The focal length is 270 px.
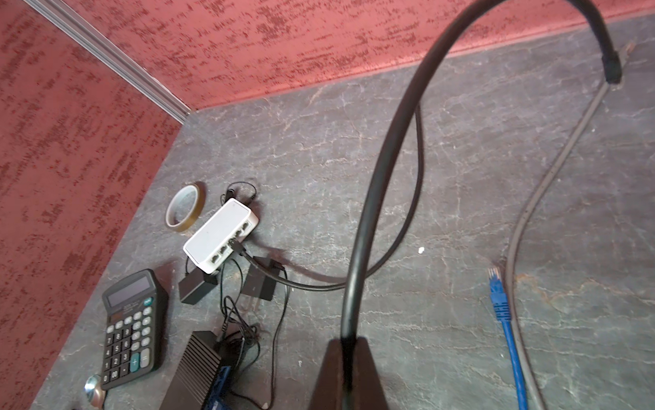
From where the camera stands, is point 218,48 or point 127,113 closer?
point 218,48

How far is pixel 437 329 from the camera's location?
260 mm

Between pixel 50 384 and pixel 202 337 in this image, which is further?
pixel 50 384

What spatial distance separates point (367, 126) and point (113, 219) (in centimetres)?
64.9

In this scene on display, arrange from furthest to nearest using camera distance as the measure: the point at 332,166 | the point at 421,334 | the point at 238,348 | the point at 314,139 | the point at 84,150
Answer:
the point at 84,150
the point at 314,139
the point at 332,166
the point at 238,348
the point at 421,334

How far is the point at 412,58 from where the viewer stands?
43.4cm

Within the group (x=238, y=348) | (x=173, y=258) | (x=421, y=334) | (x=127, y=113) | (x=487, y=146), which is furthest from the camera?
(x=127, y=113)

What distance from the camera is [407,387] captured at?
253mm

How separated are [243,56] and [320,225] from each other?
390 millimetres

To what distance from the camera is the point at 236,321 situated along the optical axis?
0.361 metres

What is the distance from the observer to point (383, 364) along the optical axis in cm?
27.1

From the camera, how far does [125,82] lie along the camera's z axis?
0.688 m

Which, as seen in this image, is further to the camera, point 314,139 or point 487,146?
point 314,139

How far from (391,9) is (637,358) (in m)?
0.443

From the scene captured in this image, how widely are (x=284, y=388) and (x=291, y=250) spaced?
6.04 inches

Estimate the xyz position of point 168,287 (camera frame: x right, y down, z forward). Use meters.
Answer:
(-0.273, 0.133, 0.486)

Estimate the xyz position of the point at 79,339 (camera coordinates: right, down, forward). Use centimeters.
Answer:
(-46.8, 23.8, 54.6)

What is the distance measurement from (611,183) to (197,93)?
2.657ft

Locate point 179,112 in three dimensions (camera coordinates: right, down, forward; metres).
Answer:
(-0.409, -0.243, 0.776)

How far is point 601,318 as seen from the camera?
0.673 ft

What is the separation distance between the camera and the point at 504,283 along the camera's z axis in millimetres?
247

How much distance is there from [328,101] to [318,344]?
369mm

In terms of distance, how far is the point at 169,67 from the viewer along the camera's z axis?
0.655 m
